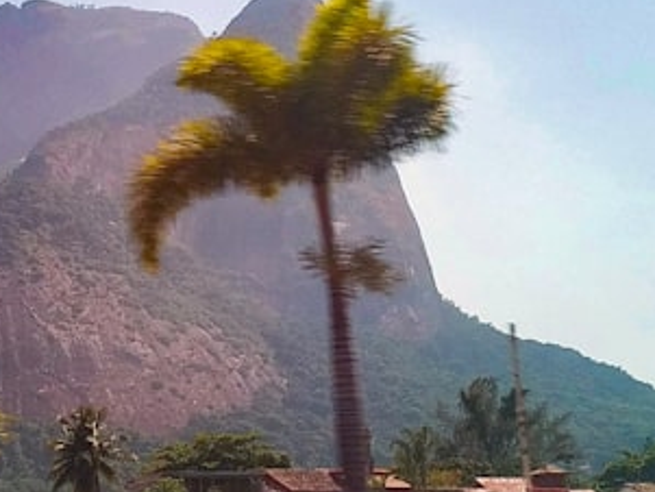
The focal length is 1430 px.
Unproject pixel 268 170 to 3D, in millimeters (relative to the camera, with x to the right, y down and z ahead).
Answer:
(-669, -836, 15964)

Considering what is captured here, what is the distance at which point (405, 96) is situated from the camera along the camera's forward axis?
52.3 ft

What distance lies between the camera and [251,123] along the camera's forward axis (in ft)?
52.1

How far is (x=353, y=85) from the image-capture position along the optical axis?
15.6m

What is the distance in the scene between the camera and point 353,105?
51.5 ft

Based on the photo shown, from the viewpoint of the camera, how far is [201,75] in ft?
50.3

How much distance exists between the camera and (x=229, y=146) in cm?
1598

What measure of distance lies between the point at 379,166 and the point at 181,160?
228cm

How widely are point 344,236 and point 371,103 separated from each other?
2.17 m

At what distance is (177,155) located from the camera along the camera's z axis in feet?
52.4

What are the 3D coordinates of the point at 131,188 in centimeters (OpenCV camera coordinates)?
(-223, -66, 1614)

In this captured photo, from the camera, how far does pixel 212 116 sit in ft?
51.5

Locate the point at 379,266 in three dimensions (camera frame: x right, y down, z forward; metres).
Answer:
(0.54, 0.22, 16.21)

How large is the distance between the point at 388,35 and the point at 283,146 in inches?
64.2

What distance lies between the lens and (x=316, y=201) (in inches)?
624
